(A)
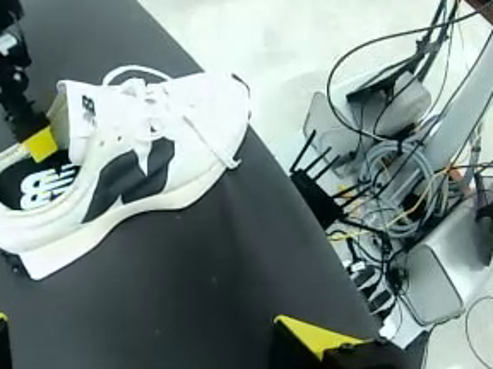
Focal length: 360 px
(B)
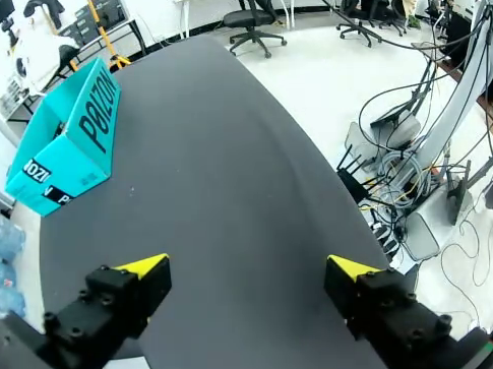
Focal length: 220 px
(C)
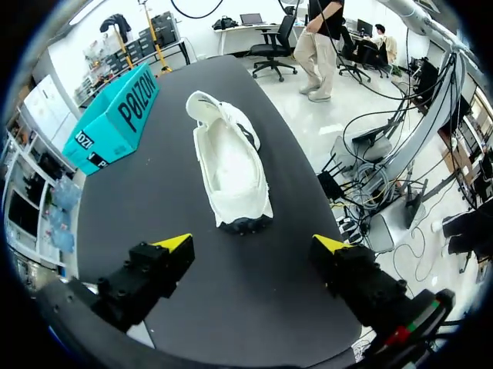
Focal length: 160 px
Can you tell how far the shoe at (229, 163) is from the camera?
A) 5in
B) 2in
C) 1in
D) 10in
D)
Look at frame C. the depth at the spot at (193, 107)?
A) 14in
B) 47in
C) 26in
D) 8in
D)
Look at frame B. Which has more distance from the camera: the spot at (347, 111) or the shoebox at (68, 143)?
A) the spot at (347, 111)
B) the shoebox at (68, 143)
A)
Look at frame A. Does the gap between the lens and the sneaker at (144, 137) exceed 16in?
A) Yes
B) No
B)
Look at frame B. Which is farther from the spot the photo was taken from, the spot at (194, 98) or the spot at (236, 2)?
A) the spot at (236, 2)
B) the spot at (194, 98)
A)
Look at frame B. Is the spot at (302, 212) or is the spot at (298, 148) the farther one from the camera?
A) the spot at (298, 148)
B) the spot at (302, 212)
A)
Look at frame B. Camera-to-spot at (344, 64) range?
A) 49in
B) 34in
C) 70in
C)
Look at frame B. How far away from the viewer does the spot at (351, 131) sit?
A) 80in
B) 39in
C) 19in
B)
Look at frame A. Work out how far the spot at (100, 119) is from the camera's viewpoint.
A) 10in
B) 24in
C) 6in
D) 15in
A)
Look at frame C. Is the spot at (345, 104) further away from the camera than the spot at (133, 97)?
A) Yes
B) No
A)
